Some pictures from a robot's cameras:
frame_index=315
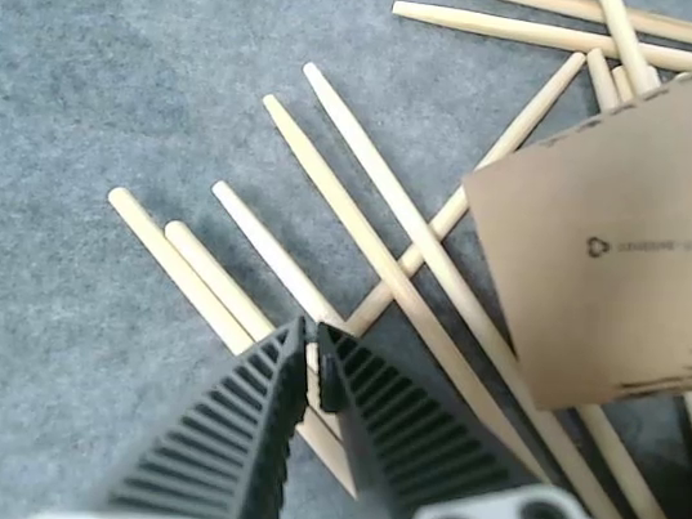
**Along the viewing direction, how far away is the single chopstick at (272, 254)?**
14 centimetres.

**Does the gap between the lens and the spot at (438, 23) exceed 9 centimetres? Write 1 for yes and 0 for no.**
1

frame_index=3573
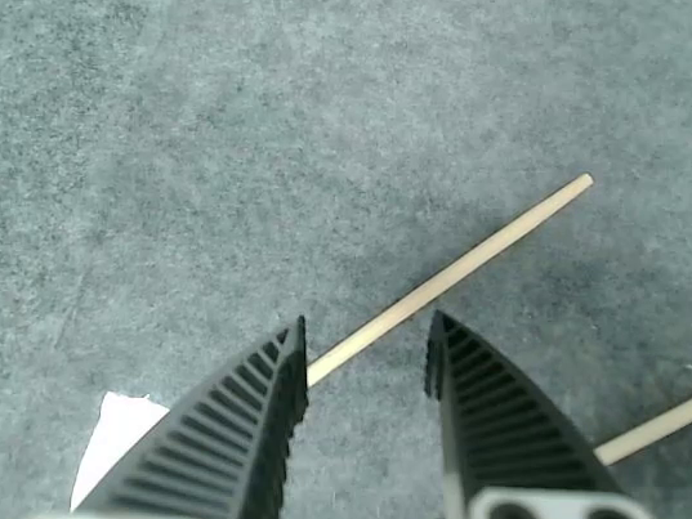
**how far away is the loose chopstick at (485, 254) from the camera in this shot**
19 centimetres.

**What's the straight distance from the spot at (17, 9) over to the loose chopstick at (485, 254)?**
18 centimetres.

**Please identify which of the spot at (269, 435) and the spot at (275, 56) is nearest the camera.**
The spot at (269, 435).

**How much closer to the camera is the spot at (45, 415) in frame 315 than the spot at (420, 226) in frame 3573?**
5 centimetres.

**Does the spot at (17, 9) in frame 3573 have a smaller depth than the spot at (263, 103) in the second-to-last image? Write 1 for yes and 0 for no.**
0

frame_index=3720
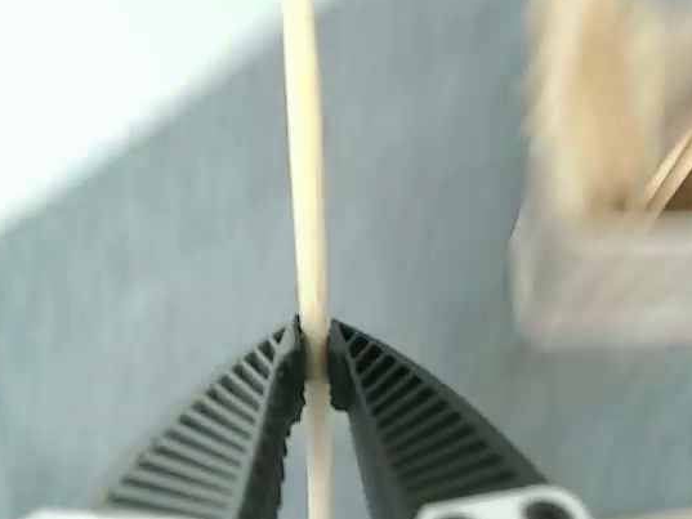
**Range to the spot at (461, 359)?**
33 centimetres.

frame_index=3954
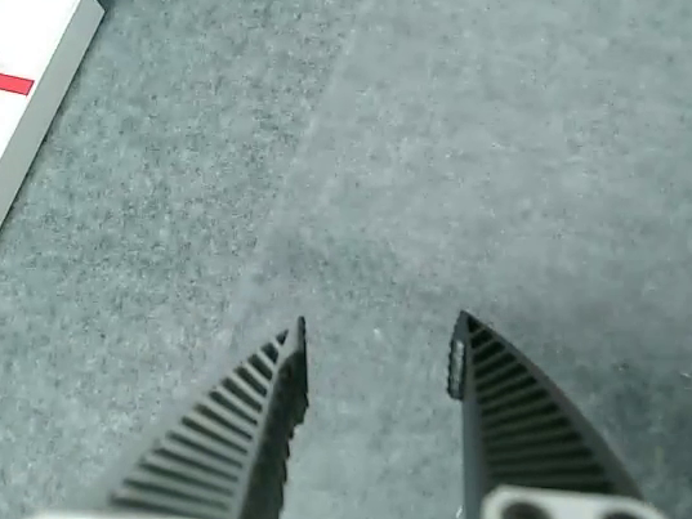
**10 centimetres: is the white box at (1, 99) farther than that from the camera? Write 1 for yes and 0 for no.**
1

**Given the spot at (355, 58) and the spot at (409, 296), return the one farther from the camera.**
The spot at (355, 58).

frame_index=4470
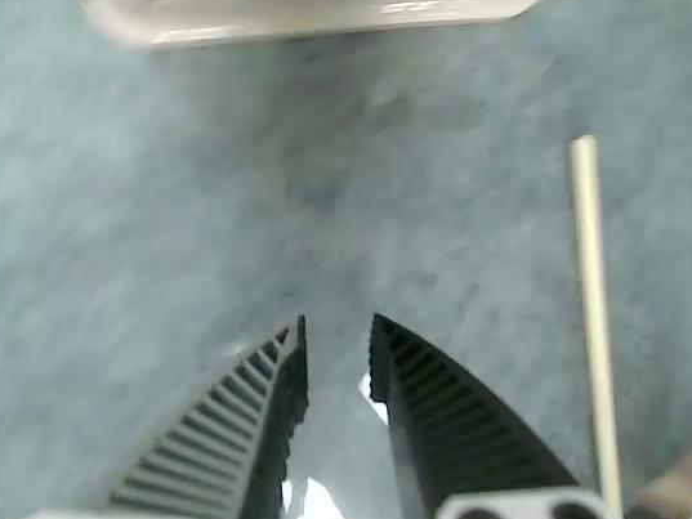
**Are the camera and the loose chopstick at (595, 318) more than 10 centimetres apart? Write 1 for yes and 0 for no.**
1

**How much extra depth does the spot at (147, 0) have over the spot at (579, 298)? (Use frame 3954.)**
8 centimetres.

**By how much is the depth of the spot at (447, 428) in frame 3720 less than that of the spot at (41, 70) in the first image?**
6 centimetres.

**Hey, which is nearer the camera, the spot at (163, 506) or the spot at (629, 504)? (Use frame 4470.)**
The spot at (163, 506).

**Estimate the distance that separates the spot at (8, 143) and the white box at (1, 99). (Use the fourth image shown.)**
3 centimetres.

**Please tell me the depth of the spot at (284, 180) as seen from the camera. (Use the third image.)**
39 centimetres.

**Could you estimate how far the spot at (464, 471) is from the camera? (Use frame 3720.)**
9 centimetres.

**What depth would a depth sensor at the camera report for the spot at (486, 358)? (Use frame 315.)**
14 centimetres.

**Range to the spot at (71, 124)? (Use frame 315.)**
16 centimetres.

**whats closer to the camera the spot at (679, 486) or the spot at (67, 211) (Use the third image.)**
The spot at (679, 486).

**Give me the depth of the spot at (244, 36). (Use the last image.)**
19 centimetres.

